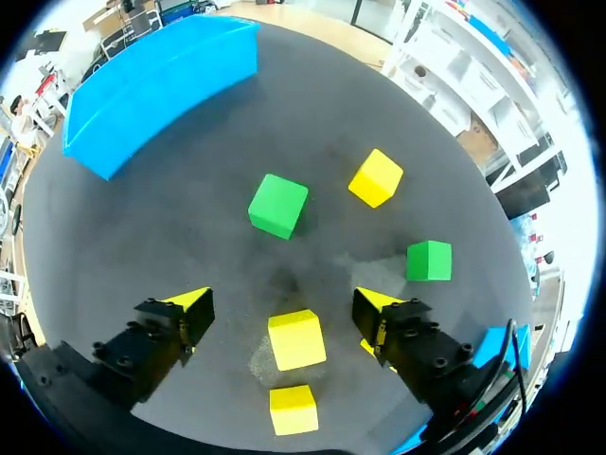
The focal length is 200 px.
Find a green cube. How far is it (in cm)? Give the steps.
Location: (279, 205)
Edge pixels: (254, 196), (299, 215)
Size in the image = sqrt((299 - 254)**2 + (215 - 196)**2) = 49 px
Real size ~ 2.9 cm
Depth = focal length * real size / size in the image = 200 * 2.9 / 49 = 11.8 cm
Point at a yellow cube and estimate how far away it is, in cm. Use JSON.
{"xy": [295, 337], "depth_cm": 9.5}
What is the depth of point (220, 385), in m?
0.106
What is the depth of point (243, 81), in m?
0.185
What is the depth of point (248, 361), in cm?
11.4
